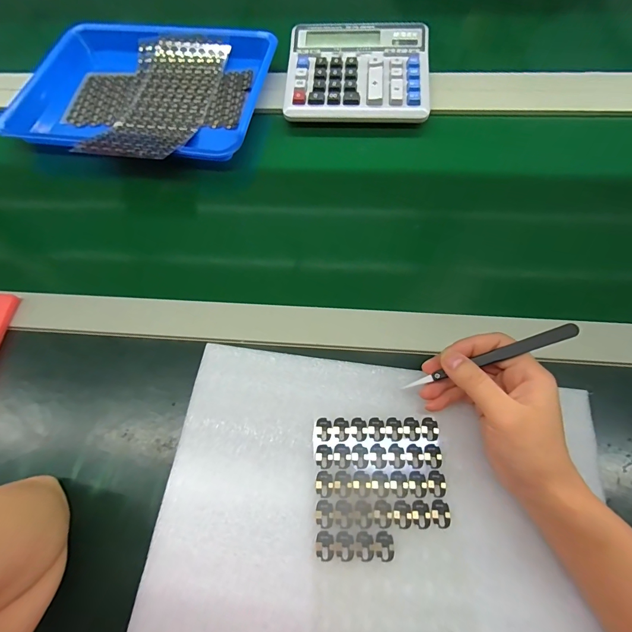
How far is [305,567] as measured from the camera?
0.255 metres

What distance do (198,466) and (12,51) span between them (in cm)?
102.3

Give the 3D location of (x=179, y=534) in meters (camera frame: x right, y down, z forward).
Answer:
(-0.104, 0.168, 0.264)

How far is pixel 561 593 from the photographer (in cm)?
24.3

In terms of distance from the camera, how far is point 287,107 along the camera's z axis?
0.460m

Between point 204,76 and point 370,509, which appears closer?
point 370,509

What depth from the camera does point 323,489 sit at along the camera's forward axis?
0.904 ft

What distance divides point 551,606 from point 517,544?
0.039 meters

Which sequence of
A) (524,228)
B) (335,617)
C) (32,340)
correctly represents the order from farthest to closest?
(524,228), (32,340), (335,617)

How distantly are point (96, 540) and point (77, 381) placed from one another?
5.63 inches

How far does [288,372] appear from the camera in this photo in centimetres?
31.5

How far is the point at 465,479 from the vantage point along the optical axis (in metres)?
0.273

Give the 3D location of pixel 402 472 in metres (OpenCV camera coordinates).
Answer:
(0.070, 0.126, 0.277)

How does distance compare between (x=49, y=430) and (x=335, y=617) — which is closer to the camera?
(x=335, y=617)

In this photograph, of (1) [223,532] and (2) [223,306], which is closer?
(1) [223,532]

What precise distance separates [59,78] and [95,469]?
57.9 centimetres

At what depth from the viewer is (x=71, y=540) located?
27.3 centimetres

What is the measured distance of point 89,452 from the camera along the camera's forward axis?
30.8 cm

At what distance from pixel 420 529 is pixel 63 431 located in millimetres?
321

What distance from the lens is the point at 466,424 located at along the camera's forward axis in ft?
0.940

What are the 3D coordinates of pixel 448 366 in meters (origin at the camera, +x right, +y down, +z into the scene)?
(0.098, 0.038, 0.255)

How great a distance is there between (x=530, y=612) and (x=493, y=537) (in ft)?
0.155

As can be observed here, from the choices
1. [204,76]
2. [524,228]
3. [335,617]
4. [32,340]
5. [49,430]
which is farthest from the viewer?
[524,228]
